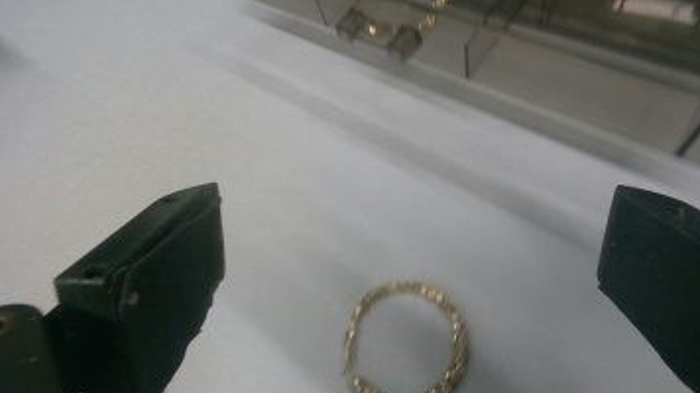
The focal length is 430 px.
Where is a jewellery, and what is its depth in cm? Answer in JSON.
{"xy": [406, 287], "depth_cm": 15.8}
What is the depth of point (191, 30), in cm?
26.9
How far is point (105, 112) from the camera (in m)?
0.243
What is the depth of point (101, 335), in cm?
6.0
